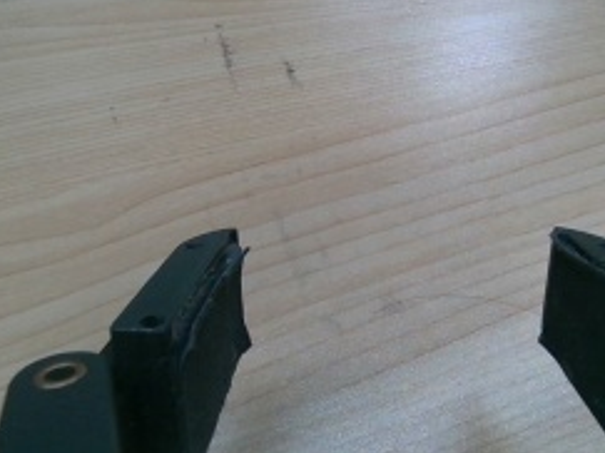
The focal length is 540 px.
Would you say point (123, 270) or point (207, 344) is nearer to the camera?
point (207, 344)

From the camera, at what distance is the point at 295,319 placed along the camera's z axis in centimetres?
14.0

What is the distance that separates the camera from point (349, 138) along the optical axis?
0.179m

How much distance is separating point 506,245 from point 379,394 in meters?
0.058

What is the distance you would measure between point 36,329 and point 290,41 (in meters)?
0.137

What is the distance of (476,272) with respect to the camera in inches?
5.71

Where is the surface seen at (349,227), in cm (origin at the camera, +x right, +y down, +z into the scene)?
(1.4, 0.0, 15.6)

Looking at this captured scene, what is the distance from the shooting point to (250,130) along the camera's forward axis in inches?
7.22

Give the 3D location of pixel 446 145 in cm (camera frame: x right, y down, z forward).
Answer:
(4.7, -2.6, 17.5)

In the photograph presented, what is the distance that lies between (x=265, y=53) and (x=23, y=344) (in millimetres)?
130

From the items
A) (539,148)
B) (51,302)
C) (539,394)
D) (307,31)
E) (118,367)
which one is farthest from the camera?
(307,31)

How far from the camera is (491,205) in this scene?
0.159 meters

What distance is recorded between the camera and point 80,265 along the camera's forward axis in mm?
154

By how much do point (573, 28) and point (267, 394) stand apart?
0.611ft

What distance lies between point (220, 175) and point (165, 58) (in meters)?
0.066

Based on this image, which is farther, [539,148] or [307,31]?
[307,31]

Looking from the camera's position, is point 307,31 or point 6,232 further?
point 307,31

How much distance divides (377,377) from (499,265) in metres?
0.048

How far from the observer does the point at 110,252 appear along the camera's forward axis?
6.15 inches

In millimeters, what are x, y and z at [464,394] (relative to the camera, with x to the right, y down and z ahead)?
(38, 40, 125)

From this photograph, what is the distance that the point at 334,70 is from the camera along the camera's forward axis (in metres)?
0.200

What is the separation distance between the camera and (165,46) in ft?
0.704

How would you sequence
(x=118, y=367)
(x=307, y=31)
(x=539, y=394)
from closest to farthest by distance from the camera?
(x=118, y=367)
(x=539, y=394)
(x=307, y=31)
